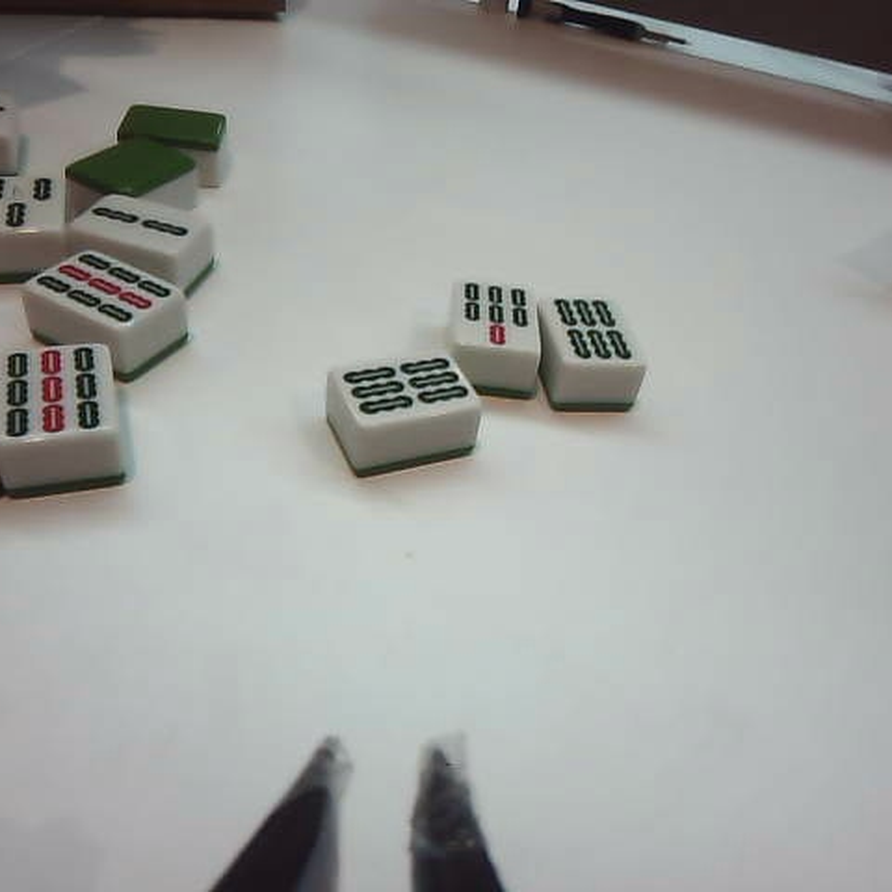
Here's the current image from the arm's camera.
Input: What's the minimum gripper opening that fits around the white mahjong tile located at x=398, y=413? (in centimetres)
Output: 4.9
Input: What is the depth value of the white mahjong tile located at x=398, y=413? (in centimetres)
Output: 26.7
